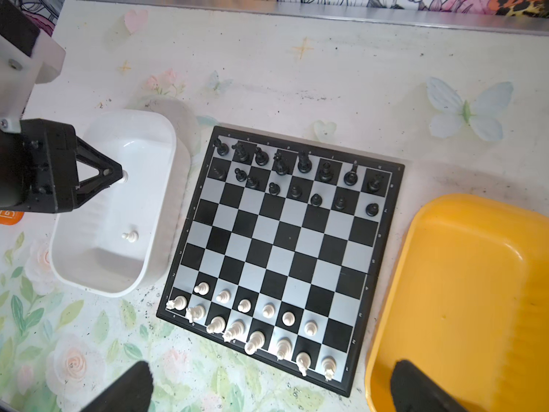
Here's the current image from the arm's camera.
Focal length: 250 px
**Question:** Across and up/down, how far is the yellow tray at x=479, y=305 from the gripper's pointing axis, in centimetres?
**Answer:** right 25cm, then down 12cm

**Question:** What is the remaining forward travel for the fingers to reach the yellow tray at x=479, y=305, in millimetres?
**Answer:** ~165mm

